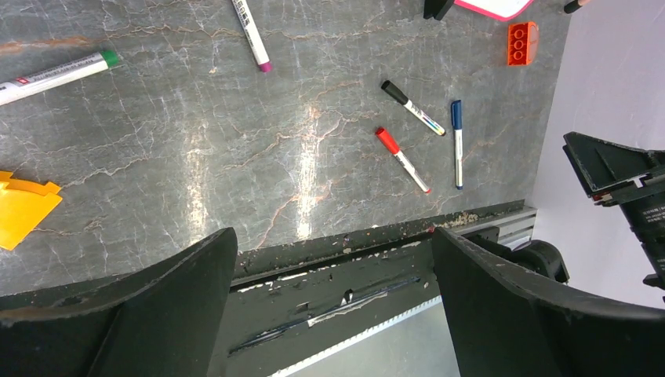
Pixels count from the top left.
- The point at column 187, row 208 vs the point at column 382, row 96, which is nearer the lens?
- The point at column 187, row 208
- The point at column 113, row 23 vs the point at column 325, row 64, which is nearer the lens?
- The point at column 113, row 23
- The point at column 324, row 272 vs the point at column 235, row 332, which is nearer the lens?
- The point at column 235, row 332
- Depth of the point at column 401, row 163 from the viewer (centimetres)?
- 44.3cm
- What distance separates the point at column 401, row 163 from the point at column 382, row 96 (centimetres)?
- 9.4cm
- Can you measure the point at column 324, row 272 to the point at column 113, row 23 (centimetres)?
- 30.2cm
